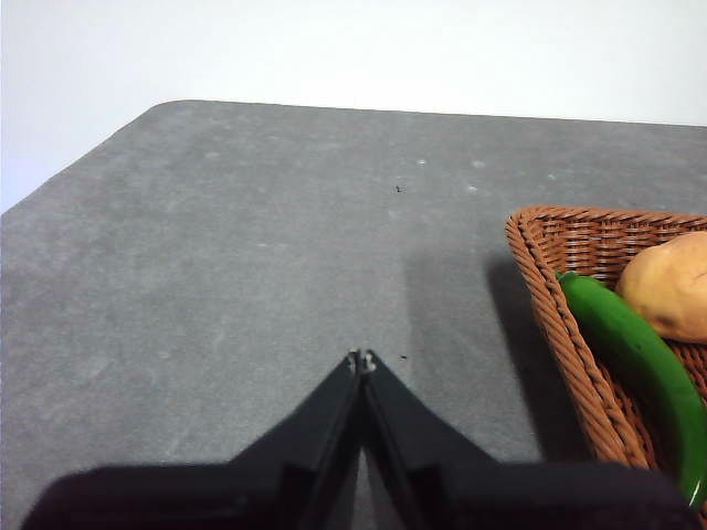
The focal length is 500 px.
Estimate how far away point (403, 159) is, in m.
0.573
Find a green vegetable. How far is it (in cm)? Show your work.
Position in the image: (630, 347)
Edges: (631, 388), (677, 359)
Size in the image = sqrt((677 - 631)^2 + (388 - 359)^2) = 54 px
Physical size: about 2.6 cm
Depth = focal length * physical size / size in the image = 500 * 2.6 / 54 = 24.1 cm
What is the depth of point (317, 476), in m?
0.073
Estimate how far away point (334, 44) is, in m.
0.685
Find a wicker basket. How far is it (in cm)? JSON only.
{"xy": [592, 242], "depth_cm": 34.3}
